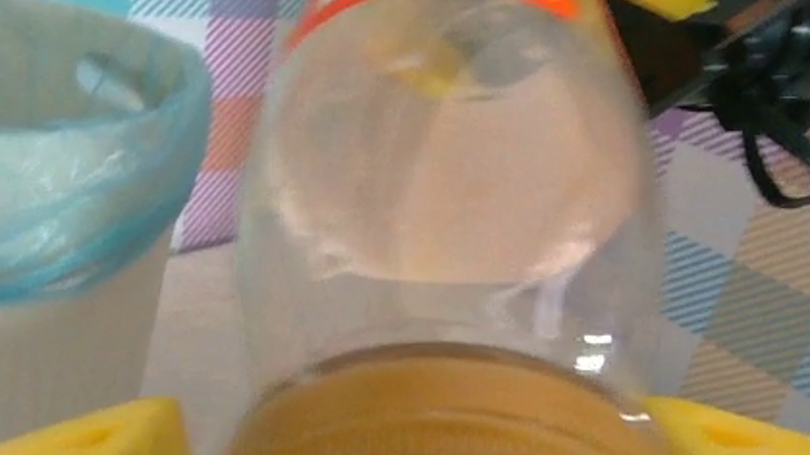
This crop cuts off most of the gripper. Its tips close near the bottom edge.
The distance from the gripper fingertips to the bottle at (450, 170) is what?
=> About 3.4 centimeters
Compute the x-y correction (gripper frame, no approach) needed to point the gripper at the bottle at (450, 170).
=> 0.5 centimeters to the right; 3.2 centimeters up
